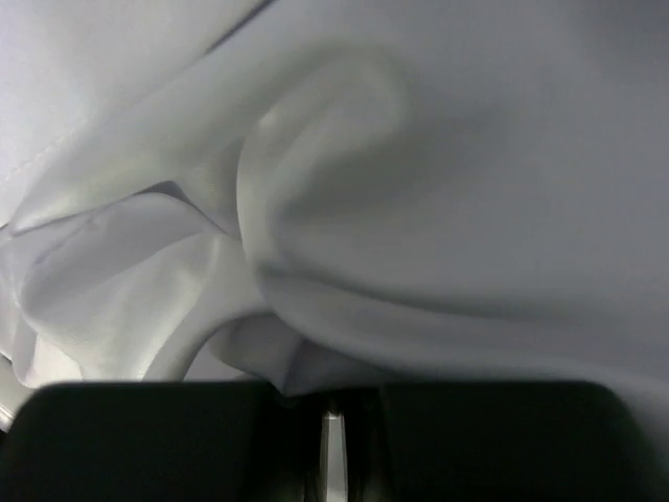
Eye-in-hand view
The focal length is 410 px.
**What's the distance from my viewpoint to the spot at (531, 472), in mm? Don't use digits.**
thirty millimetres

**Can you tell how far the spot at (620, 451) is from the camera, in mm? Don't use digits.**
thirty-one millimetres

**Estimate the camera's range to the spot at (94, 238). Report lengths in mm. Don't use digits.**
one hundred thirty-nine millimetres

